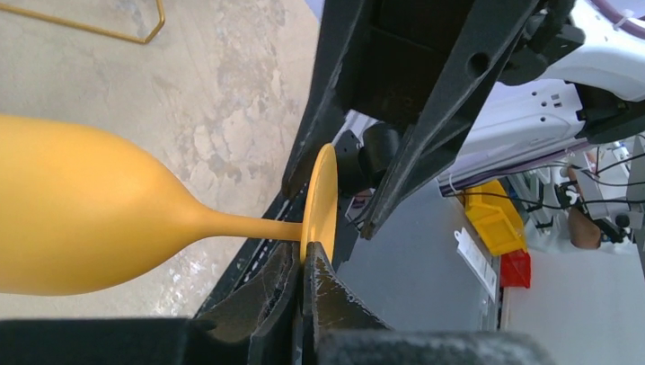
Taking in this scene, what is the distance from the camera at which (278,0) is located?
0.655m

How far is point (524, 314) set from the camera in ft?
8.129

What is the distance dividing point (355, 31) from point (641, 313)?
2588 millimetres

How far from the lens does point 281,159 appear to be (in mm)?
545

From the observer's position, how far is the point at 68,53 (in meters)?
0.373

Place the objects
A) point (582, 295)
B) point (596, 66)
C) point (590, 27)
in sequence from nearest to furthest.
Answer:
1. point (590, 27)
2. point (596, 66)
3. point (582, 295)

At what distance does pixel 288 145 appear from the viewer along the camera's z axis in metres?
0.564

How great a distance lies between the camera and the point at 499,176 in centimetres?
78.5

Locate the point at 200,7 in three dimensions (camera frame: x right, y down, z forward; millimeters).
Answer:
(-164, -235, 518)

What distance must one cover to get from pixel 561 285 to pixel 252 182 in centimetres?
257.0

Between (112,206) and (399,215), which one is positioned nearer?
(112,206)

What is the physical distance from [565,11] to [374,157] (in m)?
0.280

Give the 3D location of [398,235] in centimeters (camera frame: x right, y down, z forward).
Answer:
(13.5, 9.5, 68.6)

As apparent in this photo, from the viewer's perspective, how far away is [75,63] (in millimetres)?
375

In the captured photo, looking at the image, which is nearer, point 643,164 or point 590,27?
point 590,27

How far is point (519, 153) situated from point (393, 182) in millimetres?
638

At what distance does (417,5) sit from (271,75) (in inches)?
17.35

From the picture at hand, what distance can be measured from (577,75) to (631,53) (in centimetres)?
4.4

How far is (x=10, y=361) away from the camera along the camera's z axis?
30mm

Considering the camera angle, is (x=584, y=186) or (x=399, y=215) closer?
(x=399, y=215)

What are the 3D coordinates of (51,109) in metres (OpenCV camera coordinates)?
(-0.246, -0.066, 0.347)

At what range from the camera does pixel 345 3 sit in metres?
0.160

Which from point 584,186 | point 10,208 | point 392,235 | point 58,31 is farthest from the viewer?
point 584,186
